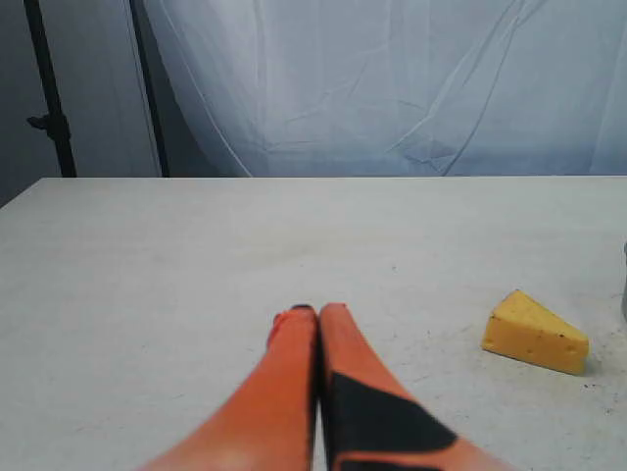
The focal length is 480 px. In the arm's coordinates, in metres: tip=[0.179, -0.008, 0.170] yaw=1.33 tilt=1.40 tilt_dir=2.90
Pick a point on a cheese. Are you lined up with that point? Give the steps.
Cheese: at (534, 332)
Going straight down, the gripper lands: below the picture
Gap right in the picture ~ 0.163 m
Gap up in the picture ~ 0.177 m
Picture right, in the arm's axes = (cos(yaw), sin(yaw)) = (cos(1.33), sin(1.33)) = (0.238, 0.971)
Picture up, in the arm's axes = (-sin(yaw), cos(yaw)) = (-0.971, 0.238)
Move = gap right * picture right + gap up * picture up = 0.163 * (0.238, 0.971) + 0.177 * (-0.971, 0.238) = (-0.133, 0.200) m
New position = tip + move = (0.179, -0.008) + (-0.133, 0.200) = (0.046, 0.192) m
Length of the move = sqrt((-0.133)**2 + 0.200**2) = 0.240 m
Lined up (within 0.02 m)? 0.240 >= 0.02, so no
